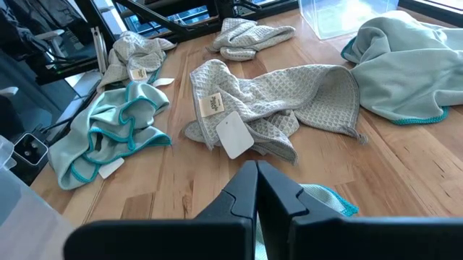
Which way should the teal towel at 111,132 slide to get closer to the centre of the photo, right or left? right
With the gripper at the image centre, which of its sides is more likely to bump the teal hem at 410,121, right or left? right
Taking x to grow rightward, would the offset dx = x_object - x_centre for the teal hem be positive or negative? positive
